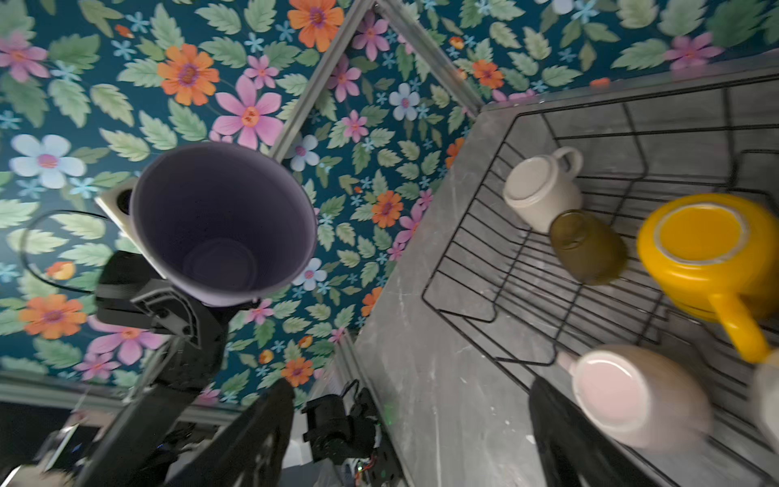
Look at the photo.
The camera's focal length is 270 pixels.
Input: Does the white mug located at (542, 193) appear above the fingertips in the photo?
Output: Yes.
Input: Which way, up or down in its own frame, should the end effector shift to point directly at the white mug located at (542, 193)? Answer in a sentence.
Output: It's down.
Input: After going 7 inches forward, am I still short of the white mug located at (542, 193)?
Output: yes
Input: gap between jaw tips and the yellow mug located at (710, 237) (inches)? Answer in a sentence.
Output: It measures 10.4 inches.
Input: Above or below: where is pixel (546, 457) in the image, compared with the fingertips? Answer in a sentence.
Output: In the image, pixel (546, 457) is below the fingertips.
